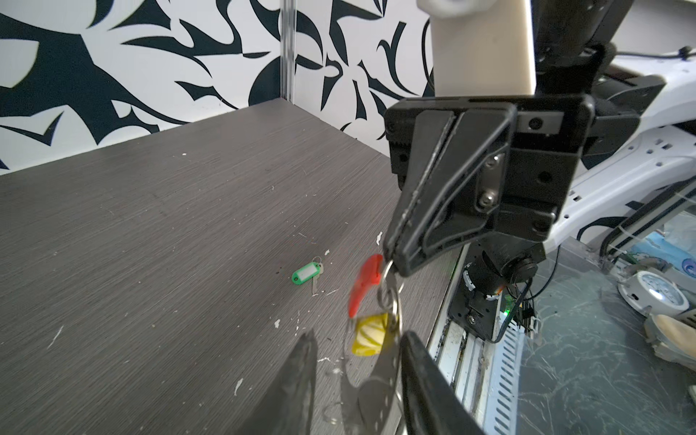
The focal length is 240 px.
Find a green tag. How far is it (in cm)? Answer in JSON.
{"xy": [308, 270], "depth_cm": 39.9}
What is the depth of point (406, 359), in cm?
8.4
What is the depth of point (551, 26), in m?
0.144
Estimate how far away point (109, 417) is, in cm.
24.5
